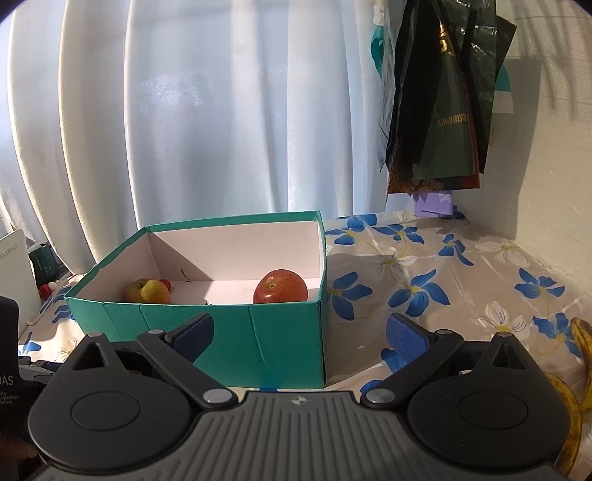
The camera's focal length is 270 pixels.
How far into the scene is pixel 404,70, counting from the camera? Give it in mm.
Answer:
about 290 millimeters
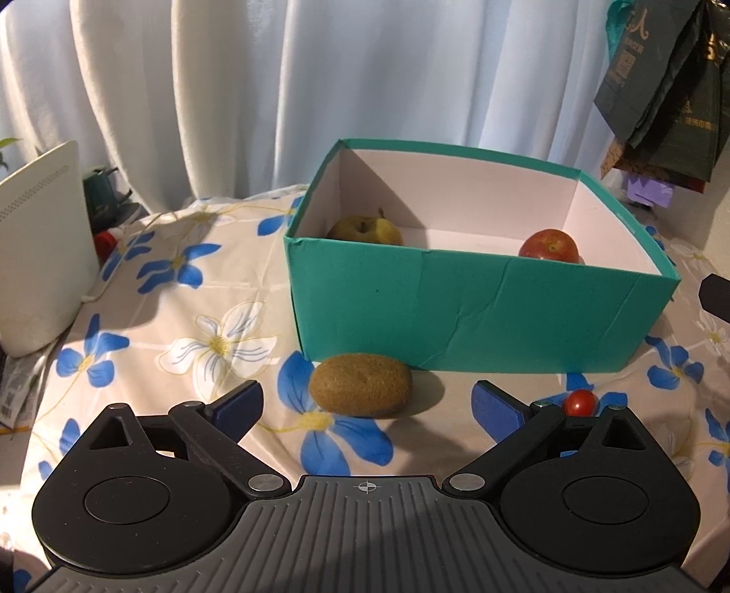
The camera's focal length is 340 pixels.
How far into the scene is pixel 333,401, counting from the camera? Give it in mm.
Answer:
about 201 millimeters
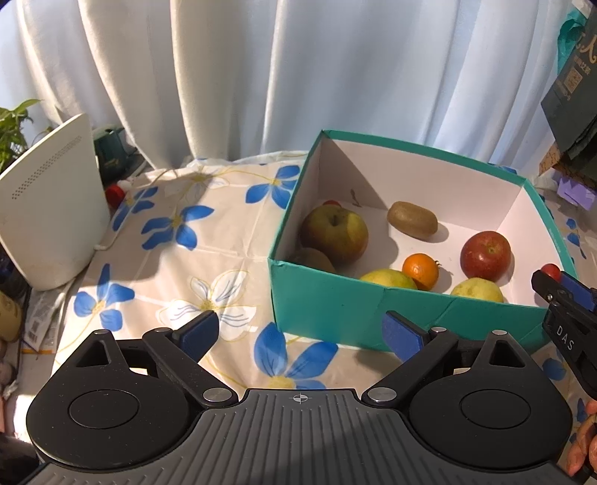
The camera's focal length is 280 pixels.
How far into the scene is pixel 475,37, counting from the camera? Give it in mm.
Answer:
about 304 millimeters
